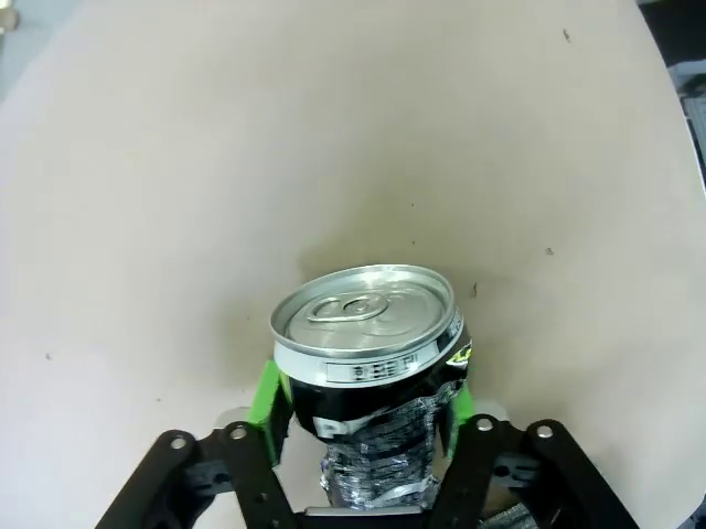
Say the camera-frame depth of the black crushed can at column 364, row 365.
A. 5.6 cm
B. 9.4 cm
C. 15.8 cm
B
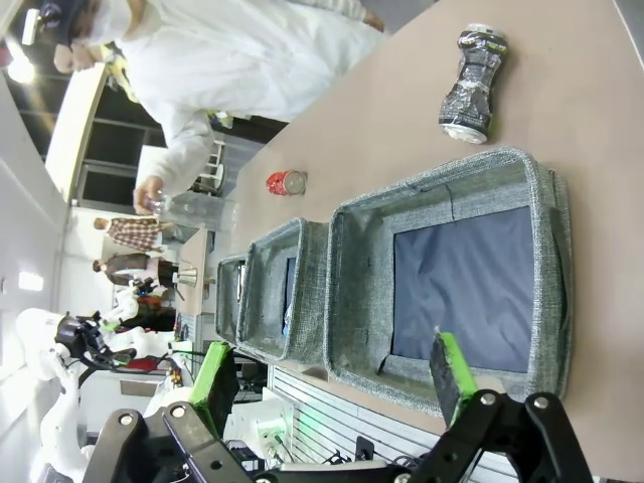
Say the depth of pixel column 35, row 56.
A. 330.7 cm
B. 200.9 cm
A
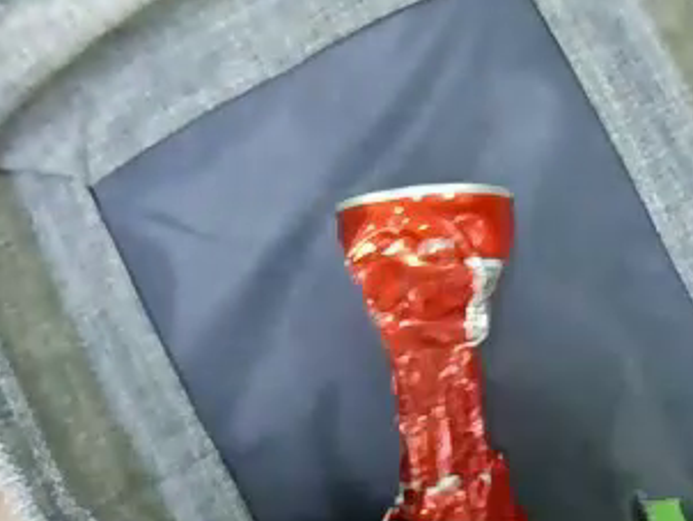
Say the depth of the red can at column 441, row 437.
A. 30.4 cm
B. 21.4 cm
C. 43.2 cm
B
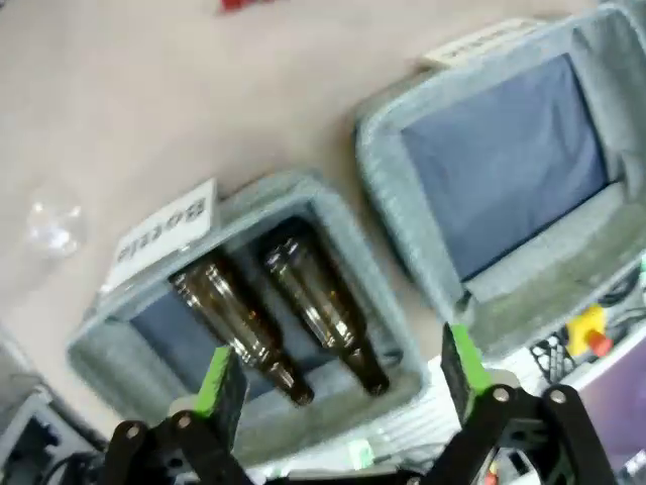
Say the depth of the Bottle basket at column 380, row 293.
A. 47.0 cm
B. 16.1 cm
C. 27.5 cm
C
